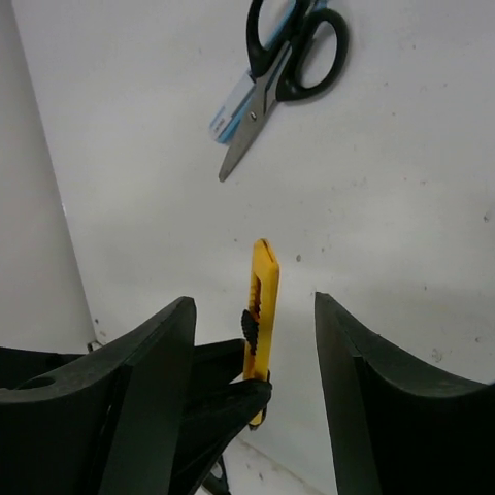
Looking through the camera, the yellow cutter at (263,291) is about 6 inches away.
